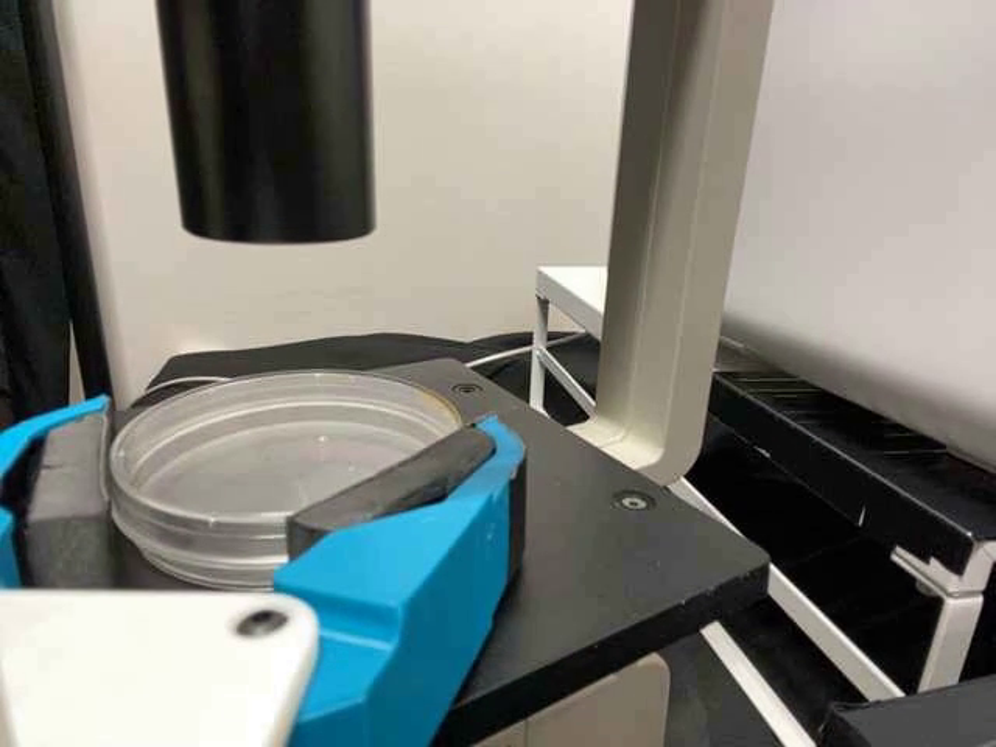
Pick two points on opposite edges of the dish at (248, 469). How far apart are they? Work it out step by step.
Real size ≈ 8.2 cm
Opposite edges: (140, 553), (353, 373)
Apparent size = sqrt((353 - 140)^2 + (553 - 373)^2) = 279 px
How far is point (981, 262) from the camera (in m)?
0.256
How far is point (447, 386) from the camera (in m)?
0.283
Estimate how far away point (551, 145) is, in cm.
87.4
